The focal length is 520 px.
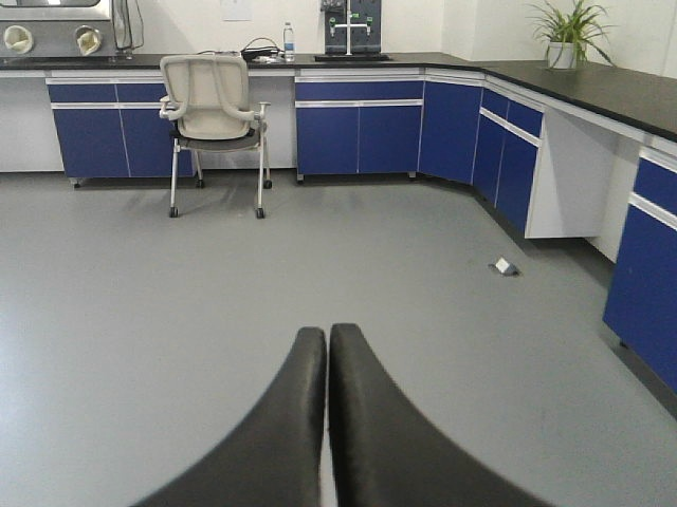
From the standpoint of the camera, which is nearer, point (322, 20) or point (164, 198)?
point (164, 198)

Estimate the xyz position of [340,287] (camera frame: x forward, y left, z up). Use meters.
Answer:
(2.109, -0.051, -0.241)

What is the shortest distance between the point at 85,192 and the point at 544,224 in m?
2.625

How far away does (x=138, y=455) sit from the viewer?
135.2 centimetres

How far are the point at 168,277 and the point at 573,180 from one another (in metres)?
1.800

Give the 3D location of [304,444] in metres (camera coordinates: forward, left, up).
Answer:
(0.072, 0.003, -0.030)

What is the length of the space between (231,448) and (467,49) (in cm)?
342.2

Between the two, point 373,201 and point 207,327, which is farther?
point 373,201

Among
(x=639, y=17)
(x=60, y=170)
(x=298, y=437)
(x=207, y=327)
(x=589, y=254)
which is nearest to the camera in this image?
(x=298, y=437)

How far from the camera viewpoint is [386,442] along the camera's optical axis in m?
0.072

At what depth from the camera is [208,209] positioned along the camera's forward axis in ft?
9.689

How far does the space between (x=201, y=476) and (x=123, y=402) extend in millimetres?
1641

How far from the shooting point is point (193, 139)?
9.077 feet

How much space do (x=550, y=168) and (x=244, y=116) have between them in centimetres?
147.4

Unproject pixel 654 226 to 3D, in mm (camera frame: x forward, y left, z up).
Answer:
(1487, -923, 5)

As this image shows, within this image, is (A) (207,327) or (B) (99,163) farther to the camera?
(B) (99,163)

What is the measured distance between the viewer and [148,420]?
4.790 feet

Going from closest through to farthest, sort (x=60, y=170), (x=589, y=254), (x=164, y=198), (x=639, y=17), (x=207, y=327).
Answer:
(x=207, y=327), (x=589, y=254), (x=639, y=17), (x=164, y=198), (x=60, y=170)

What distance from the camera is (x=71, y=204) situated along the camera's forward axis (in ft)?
10.000

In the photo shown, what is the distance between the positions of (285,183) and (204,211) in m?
0.661

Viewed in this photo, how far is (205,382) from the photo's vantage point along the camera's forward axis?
1595 mm

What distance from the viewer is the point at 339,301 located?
2.011m

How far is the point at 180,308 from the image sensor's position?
197.6cm
